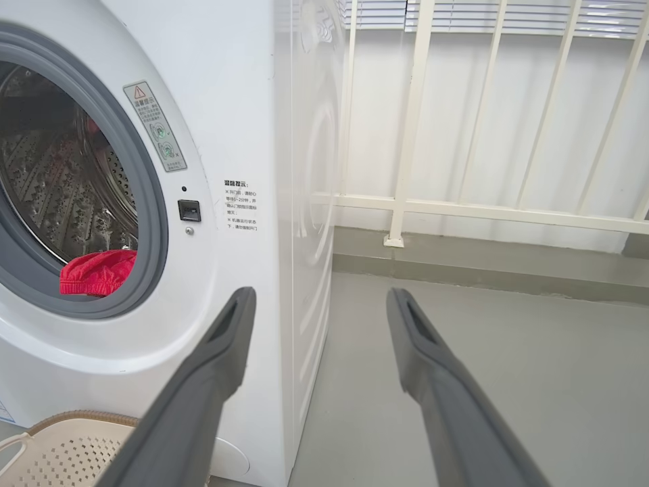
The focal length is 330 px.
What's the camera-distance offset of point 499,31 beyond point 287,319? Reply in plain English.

Roughly 67.7 centimeters farther from the camera.

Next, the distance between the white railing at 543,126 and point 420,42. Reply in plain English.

Best guess: 49.6 centimeters.

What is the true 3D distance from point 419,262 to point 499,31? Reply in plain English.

About 76.3 centimeters apart.

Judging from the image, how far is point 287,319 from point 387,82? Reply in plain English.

About 108.5 centimeters apart.

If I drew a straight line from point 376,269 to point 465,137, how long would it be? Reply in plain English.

It comes to 57.3 centimeters.

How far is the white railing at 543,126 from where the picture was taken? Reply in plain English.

It's about 113.8 centimeters away.

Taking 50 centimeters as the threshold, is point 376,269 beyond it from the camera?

yes

